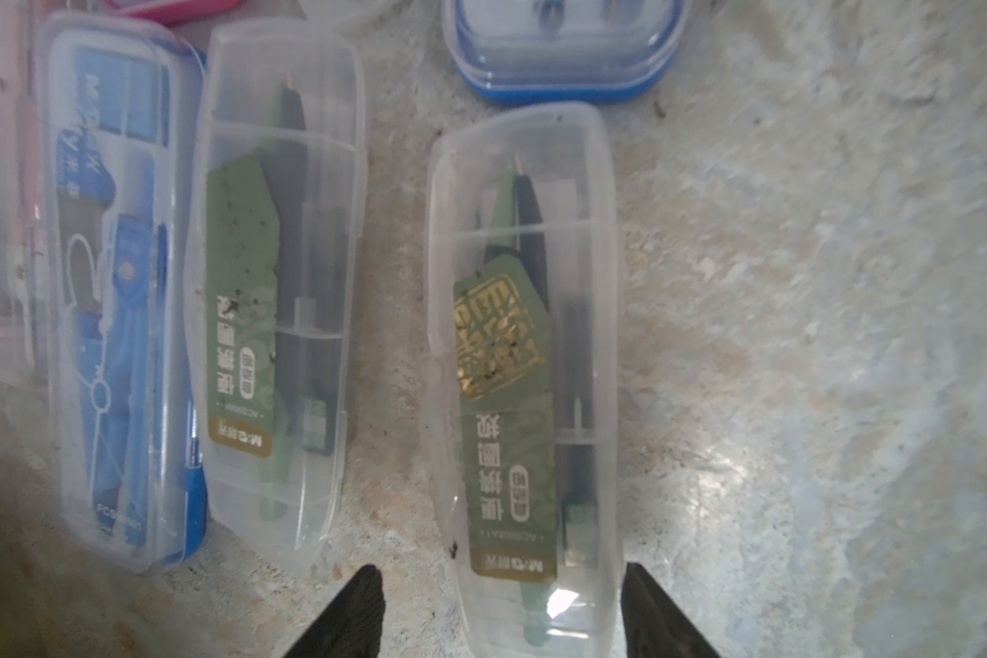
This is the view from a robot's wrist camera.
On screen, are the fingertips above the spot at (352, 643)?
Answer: yes
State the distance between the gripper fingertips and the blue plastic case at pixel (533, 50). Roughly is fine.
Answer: 0.11 metres
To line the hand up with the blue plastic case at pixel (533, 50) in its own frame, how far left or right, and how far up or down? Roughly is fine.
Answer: right by 0.01 metres / up by 0.11 metres
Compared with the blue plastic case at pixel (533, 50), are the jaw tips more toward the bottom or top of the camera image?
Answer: bottom
